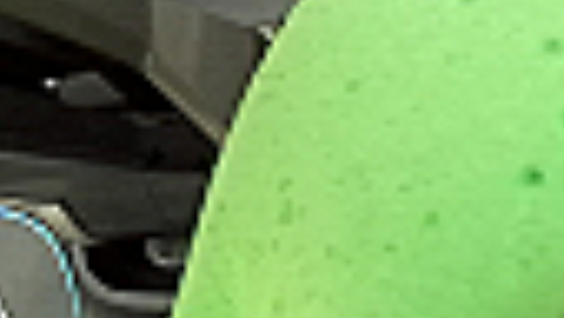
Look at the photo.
Quick check: how far is the spot at pixel (89,241) from the spot at pixel (116,248)? [mm] No need to be exact. Approximately 54mm
How far is the spot at pixel (63,314) from the spot at pixel (122,248)? [mm] No need to be exact. Approximately 77mm
In terms of distance from the camera, by what margin does the spot at pixel (63,314) exceed the spot at pixel (89,241)? [mm] No need to be exact. Approximately 61mm
Would you say the spot at pixel (122,248) sits under 700mm away from the camera? Return a boolean. True
The spot at pixel (116,248): more than 1000mm from the lens or not? Return a boolean. False
